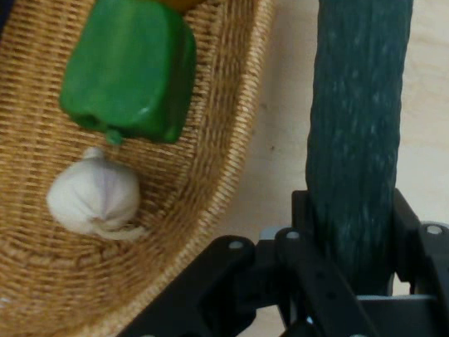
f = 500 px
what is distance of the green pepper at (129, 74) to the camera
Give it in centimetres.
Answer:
Looks like 26.6 cm.
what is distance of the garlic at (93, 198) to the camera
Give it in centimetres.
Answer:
Looks like 27.6 cm.
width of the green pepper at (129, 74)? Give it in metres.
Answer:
Looks like 0.071 m.
